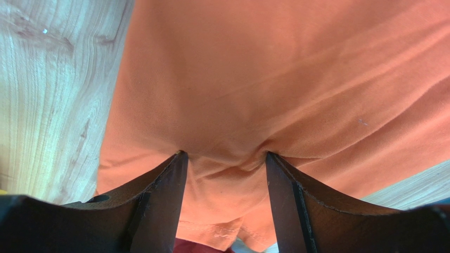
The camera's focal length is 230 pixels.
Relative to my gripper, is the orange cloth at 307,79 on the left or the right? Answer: Right.
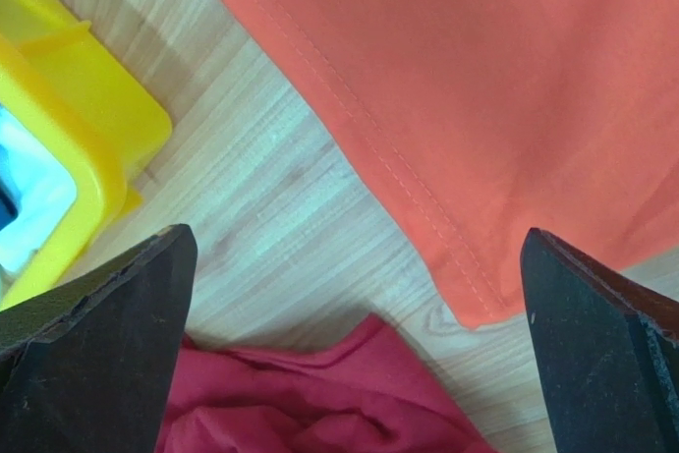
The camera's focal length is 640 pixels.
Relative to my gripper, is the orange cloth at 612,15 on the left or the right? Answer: Right.
